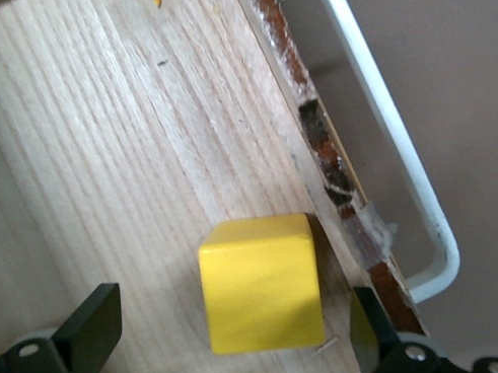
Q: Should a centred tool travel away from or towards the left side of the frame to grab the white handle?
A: away from
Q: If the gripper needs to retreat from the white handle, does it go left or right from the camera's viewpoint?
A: left
